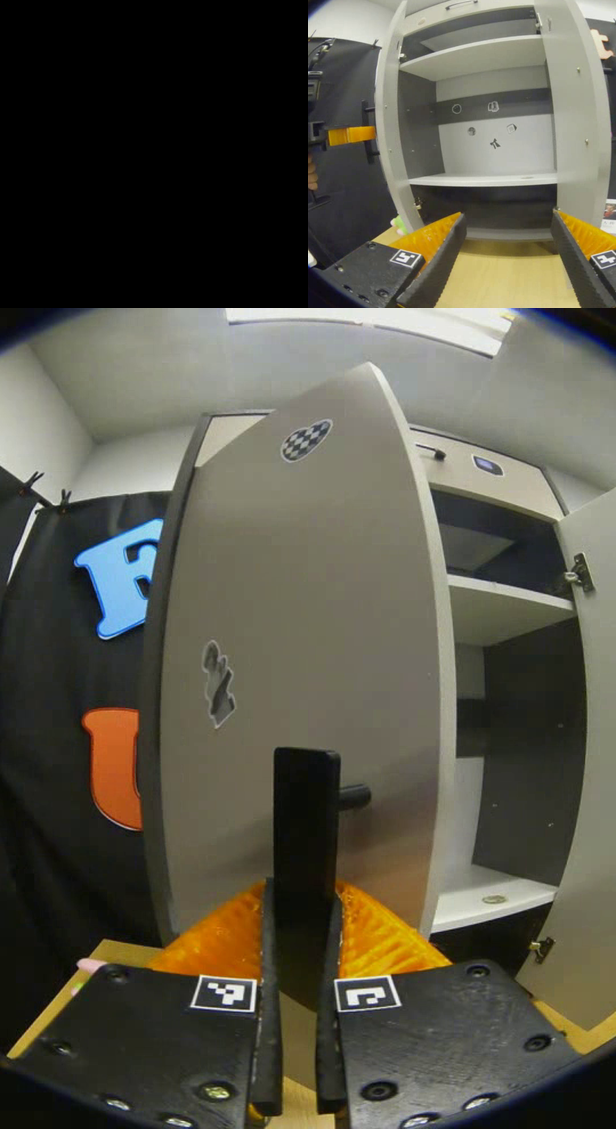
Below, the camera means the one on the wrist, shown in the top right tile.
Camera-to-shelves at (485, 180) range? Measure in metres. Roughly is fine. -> It's 0.52m away.
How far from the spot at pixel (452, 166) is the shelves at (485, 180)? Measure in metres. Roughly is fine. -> Roughly 0.29m.
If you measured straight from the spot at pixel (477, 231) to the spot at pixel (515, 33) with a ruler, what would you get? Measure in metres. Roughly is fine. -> Best guess: 0.89m.
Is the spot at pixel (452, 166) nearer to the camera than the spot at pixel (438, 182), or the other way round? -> That would be the spot at pixel (438, 182).
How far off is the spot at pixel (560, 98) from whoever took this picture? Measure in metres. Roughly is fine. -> I'd say 0.27m.
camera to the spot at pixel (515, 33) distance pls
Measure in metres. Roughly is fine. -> Maybe 0.49m.
